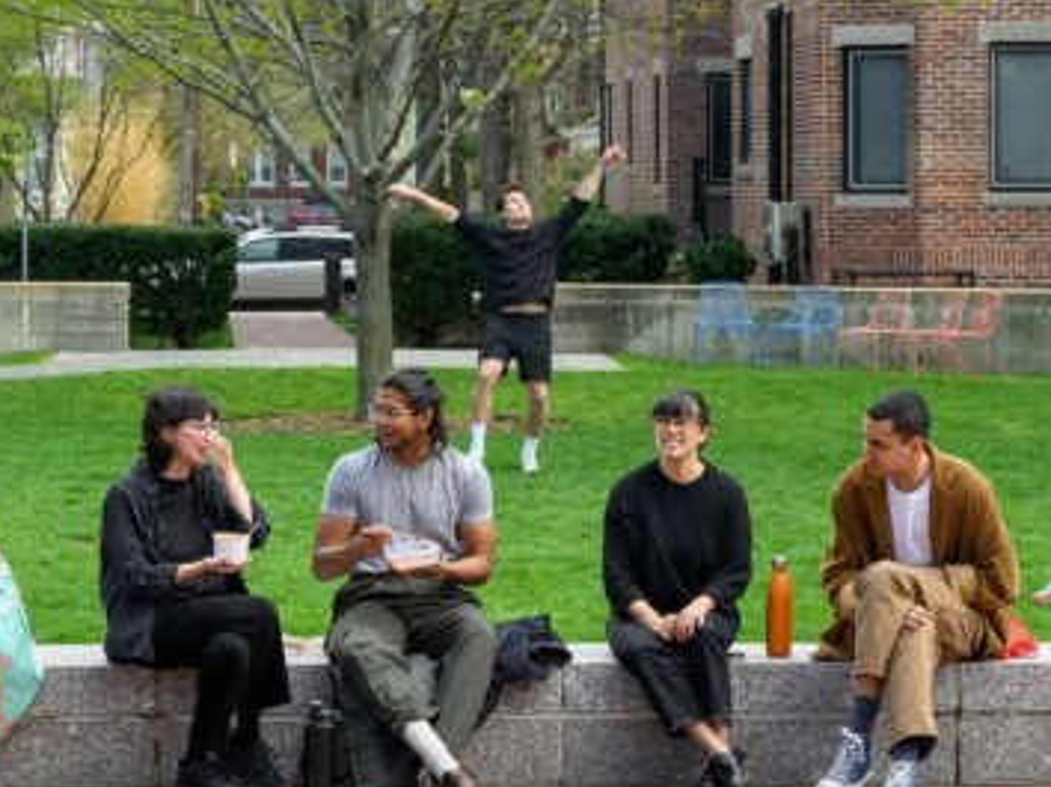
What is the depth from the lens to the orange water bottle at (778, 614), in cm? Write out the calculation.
Edges: (779, 555), (778, 659)
Real size across the line of sight ≈ 35.1 cm
Size in pixels = √((779 − 778)² + (659 − 555)²) = 104 px
Focal length ≈ 3290 px
Depth = focal length × real size ÷ size in pixels = 3290 × 35.1 ÷ 104 = 1110.4 cm
